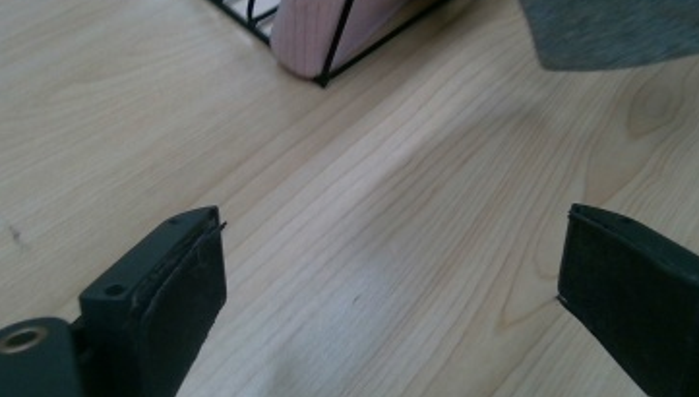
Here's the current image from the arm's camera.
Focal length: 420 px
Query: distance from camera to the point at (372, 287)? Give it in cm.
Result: 17.0
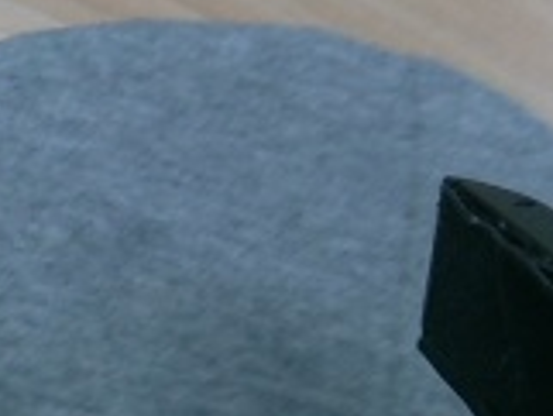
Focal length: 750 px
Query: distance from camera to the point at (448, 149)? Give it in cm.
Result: 15.5
